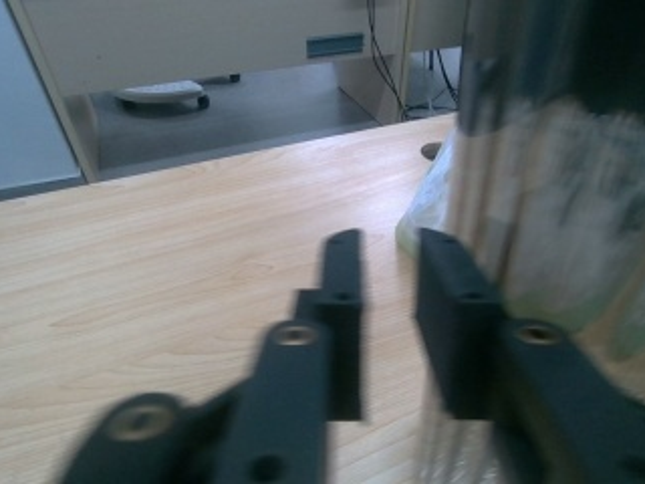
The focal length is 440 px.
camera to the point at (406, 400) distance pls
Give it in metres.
0.262 m

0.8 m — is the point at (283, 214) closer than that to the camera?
Yes

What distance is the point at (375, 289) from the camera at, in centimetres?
33.2 cm

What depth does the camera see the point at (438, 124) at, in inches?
21.5 in

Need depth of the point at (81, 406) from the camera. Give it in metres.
0.261 m

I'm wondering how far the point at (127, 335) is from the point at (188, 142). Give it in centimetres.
154.4 cm

